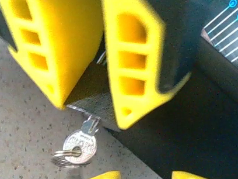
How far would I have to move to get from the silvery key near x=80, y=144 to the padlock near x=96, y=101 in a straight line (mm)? 23 mm
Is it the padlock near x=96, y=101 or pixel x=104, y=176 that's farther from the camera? The padlock near x=96, y=101
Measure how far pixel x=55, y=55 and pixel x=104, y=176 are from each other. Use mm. 52 mm
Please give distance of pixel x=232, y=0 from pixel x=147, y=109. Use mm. 512 mm
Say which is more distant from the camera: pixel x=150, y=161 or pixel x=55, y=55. Pixel x=150, y=161
